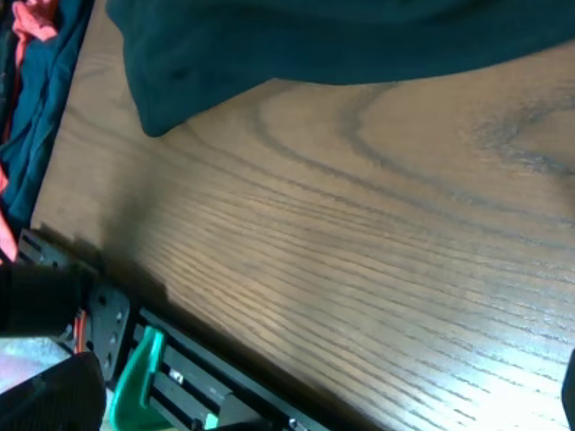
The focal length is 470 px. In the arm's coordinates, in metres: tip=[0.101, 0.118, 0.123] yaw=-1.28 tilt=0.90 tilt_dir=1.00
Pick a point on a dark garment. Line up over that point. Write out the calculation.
Dark garment: pixel (229, 23)
Going straight down, the gripper lands at: (533, 351)
Gap right in the image: about -0.186 m
Gap up in the image: about 0.220 m
Image right, in the arm's axes = (cos(yaw), sin(yaw)) = (cos(-1.28), sin(-1.28)) = (0.287, -0.958)
Image up, in the arm's axes = (-sin(yaw), cos(yaw)) = (0.958, 0.287)
Move = gap right * image right + gap up * image up = -0.186 * (0.287, -0.958) + 0.220 * (0.958, 0.287) = (0.157, 0.241) m
Goal = tip + move = (0.101, 0.118) + (0.157, 0.241) = (0.258, 0.359) m
Length of the move = sqrt(0.157^2 + 0.241^2) = 0.288 m
Already lined up (within 0.02 m)? 0.288 >= 0.02, so no
